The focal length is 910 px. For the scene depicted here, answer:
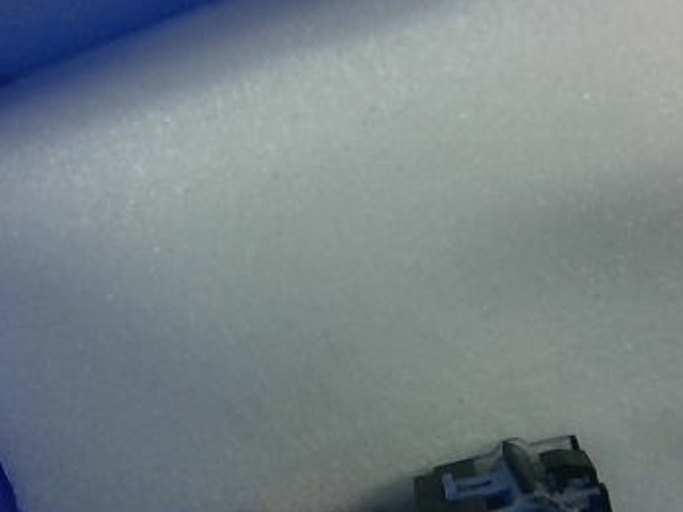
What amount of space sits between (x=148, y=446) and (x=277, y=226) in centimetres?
6.2

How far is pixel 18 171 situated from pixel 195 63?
48 millimetres

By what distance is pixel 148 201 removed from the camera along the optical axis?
209 mm

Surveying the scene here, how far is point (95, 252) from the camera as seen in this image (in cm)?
21.1

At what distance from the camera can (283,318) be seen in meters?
0.212

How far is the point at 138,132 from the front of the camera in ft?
0.679

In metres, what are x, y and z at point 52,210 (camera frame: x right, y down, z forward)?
(-0.066, -0.010, 0.210)

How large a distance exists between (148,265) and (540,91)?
97 mm

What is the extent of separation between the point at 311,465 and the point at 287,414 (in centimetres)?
1.4

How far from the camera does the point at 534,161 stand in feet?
0.670

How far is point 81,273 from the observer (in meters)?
0.212

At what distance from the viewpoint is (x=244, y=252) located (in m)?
0.210

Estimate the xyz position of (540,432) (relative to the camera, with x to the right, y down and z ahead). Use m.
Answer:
(0.047, 0.042, 0.214)

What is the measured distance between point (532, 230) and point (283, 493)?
3.40 inches

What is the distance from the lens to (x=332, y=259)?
8.24 inches

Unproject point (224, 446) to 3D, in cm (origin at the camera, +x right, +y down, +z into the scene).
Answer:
(-2.8, 4.6, 21.7)

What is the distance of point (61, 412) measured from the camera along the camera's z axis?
8.57 inches

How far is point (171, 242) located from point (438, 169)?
63mm
